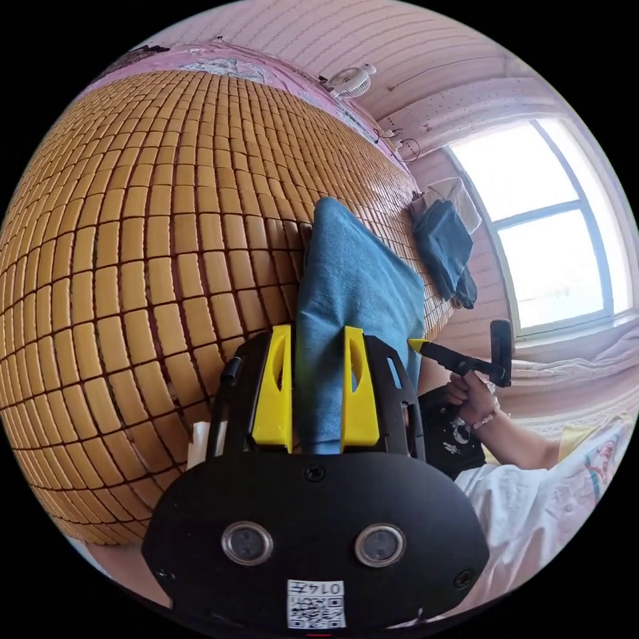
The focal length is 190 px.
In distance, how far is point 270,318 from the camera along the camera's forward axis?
0.165m

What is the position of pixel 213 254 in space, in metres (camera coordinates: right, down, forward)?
(-0.091, -0.060, 0.137)

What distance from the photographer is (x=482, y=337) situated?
128.5cm

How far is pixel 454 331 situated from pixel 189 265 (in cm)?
191.2

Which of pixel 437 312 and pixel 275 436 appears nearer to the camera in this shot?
pixel 275 436

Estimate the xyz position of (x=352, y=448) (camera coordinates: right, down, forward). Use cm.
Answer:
(1.1, 4.5, 6.0)

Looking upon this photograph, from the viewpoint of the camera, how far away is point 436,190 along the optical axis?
1.593 feet

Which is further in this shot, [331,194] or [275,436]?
[331,194]

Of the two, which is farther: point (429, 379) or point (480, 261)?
point (480, 261)

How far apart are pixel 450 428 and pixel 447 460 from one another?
64 millimetres

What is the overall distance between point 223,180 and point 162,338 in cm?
17.1

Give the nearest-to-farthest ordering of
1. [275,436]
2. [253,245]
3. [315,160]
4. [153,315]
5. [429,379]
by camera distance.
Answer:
[275,436], [153,315], [253,245], [315,160], [429,379]

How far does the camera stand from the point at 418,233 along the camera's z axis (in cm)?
49.6

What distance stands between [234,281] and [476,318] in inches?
71.46

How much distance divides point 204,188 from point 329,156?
1.023 ft

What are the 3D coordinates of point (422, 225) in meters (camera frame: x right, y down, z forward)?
(0.316, -0.315, 0.489)

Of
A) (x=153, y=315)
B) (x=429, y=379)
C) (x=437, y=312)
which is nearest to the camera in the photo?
(x=153, y=315)

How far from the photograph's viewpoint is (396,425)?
0.211ft

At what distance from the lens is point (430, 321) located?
47.4cm

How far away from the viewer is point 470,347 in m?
1.391

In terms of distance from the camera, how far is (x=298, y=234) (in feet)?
0.674

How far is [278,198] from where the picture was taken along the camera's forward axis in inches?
7.70

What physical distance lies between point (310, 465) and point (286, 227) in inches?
8.52
